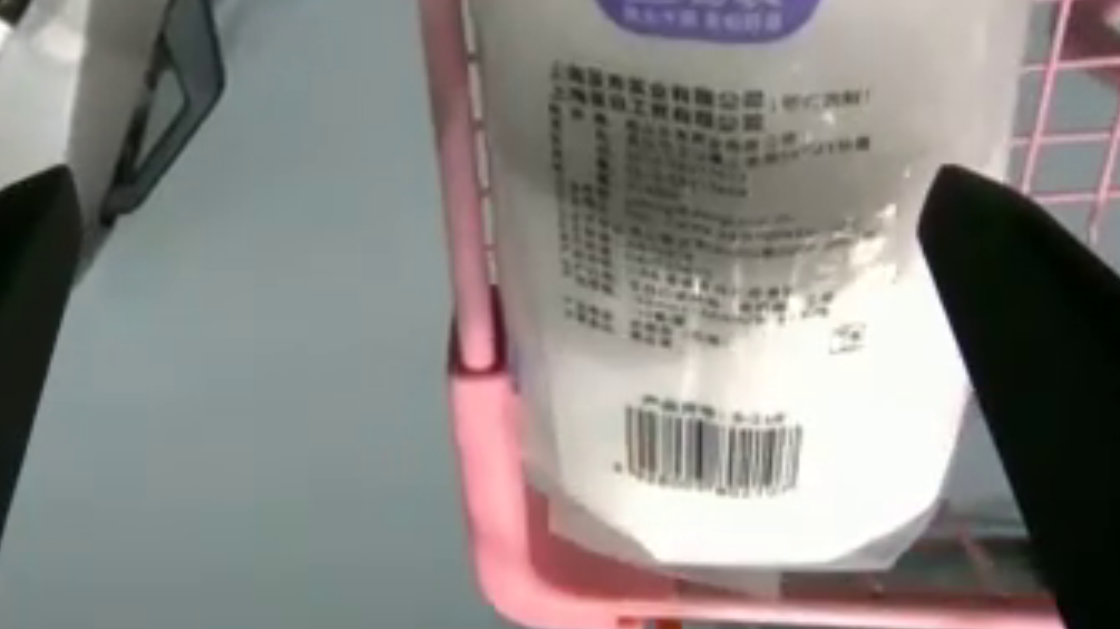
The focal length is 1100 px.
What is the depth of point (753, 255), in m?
0.136
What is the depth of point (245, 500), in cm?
126.4
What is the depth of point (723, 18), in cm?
12.1
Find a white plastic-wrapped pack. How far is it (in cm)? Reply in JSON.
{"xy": [827, 88], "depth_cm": 12.4}
